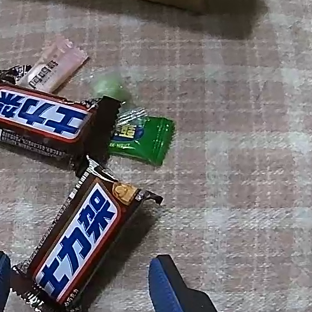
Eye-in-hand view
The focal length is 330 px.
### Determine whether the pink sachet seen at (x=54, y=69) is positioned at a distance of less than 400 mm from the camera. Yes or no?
Yes.

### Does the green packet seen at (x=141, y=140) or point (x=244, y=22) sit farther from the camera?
point (x=244, y=22)

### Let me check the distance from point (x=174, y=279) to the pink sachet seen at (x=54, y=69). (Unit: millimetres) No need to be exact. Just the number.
131

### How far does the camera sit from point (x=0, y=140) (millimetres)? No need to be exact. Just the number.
154

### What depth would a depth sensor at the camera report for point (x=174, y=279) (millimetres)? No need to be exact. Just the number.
100

